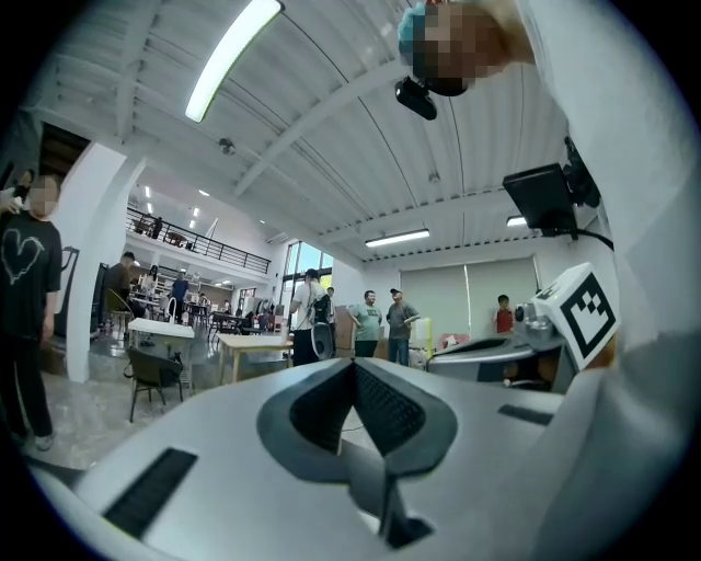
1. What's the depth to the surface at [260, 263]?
Approx. 477 cm.
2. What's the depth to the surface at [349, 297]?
Approx. 477 cm.
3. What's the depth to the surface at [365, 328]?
Approx. 267 cm.
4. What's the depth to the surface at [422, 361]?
Approx. 324 cm.
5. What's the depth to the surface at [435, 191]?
Approx. 195 cm.
